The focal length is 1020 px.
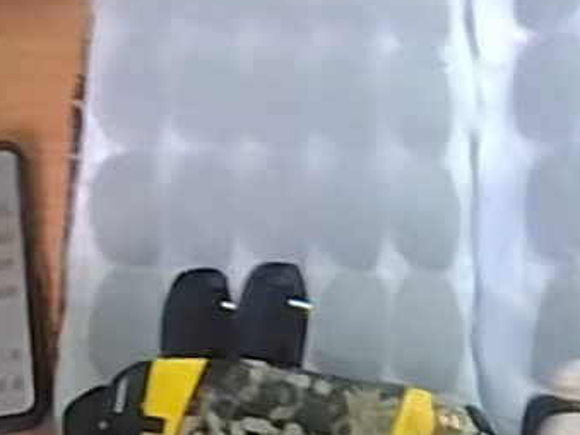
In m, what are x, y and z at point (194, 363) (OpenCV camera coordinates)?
(-0.042, 0.065, 0.454)

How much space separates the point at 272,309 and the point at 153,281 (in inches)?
2.40

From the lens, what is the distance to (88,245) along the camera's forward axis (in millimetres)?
484

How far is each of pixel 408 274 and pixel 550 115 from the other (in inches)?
4.13

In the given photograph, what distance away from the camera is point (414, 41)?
0.51 meters

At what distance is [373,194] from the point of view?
492 millimetres

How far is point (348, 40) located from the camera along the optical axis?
0.51 meters

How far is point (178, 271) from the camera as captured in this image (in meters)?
0.48

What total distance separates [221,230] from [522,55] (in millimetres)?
173

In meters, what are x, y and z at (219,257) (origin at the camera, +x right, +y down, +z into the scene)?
(-0.033, 0.019, 0.484)

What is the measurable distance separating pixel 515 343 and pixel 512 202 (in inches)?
2.67

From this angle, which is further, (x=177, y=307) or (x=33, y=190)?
(x=33, y=190)

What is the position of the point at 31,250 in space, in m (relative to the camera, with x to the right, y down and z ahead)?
(-0.146, 0.019, 0.576)

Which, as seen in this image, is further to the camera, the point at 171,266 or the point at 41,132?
the point at 41,132

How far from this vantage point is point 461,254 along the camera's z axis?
19.39 inches

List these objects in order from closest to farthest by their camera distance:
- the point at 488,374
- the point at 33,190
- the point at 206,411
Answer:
the point at 206,411 < the point at 488,374 < the point at 33,190

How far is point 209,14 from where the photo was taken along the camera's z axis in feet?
1.66

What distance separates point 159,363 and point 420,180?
15.2 centimetres

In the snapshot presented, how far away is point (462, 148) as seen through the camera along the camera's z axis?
1.670 feet

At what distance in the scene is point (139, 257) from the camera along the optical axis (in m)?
0.48

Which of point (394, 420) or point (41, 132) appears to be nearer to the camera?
point (394, 420)

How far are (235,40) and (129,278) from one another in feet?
0.42

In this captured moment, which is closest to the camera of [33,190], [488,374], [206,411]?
[206,411]
